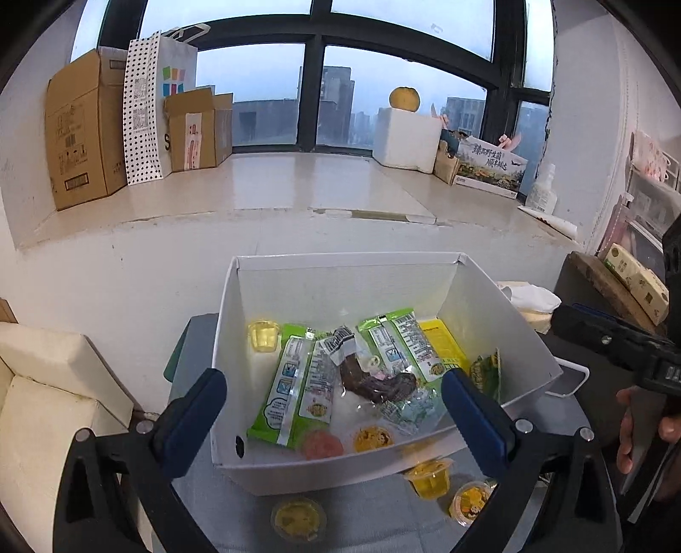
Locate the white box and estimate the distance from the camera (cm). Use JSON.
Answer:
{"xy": [340, 277], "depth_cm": 29.3}

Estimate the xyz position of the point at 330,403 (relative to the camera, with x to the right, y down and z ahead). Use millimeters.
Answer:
(-5, 109, 247)

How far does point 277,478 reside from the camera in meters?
0.130

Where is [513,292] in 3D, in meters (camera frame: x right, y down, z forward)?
(0.223, -0.002, 0.275)

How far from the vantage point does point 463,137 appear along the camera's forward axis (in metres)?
0.553

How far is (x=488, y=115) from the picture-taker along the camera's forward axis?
0.709 metres

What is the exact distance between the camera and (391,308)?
1.110 feet

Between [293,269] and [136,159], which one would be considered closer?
[293,269]

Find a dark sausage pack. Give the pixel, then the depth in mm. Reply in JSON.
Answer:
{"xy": [375, 383], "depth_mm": 260}

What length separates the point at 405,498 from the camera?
0.602ft

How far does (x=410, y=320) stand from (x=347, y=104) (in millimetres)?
764

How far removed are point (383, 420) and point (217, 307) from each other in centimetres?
32.3

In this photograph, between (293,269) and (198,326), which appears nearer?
(293,269)

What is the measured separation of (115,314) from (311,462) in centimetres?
51.3

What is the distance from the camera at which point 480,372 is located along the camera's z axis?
10.13 inches

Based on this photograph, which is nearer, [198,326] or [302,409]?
[302,409]

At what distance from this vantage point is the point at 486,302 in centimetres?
27.6

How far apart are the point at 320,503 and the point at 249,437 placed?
9.2 centimetres

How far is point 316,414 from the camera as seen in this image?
0.773 feet
